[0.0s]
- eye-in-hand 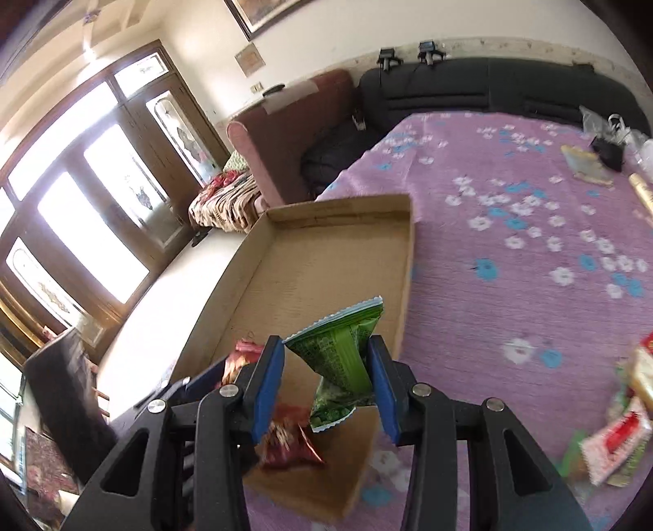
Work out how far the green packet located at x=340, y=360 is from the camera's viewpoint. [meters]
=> 0.11m
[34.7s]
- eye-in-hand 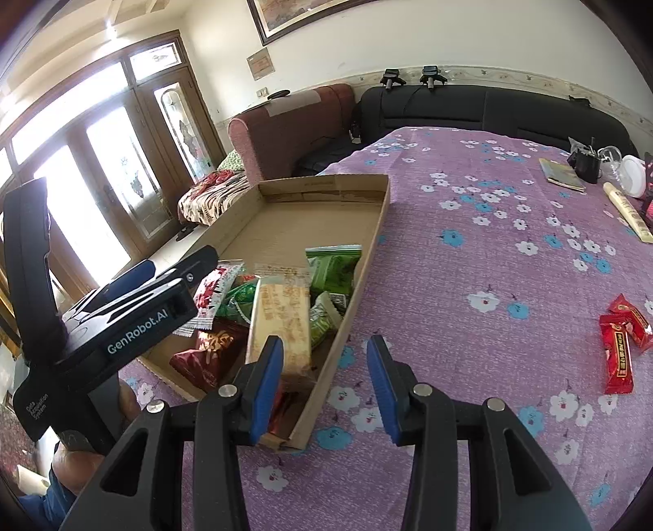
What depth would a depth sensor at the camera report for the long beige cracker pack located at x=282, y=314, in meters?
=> 0.16m
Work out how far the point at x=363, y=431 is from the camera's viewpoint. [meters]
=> 0.13m
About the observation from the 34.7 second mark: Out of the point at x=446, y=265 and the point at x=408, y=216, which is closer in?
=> The point at x=446, y=265
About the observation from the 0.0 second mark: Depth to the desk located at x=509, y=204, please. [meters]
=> 0.24m
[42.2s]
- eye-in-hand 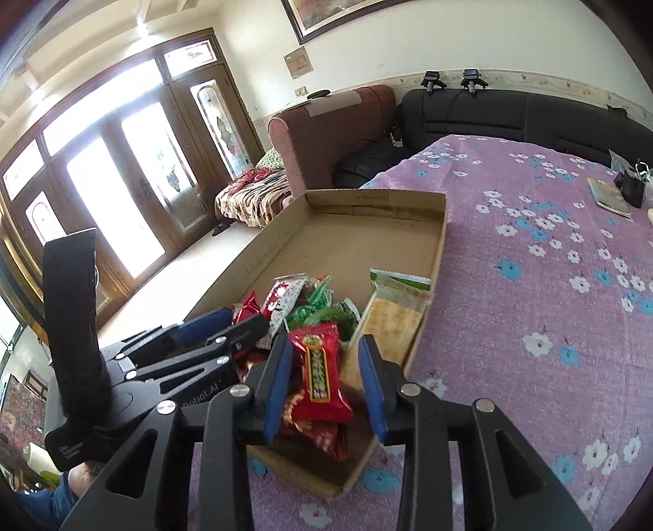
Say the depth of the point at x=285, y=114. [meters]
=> 1.06m
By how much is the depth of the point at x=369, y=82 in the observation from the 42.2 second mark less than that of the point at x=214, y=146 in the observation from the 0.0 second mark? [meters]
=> 1.18m
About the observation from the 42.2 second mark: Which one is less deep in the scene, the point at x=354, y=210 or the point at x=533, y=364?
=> The point at x=533, y=364
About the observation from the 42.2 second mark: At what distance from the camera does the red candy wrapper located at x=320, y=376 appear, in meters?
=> 0.14m
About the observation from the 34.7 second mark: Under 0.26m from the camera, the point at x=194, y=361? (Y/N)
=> Y
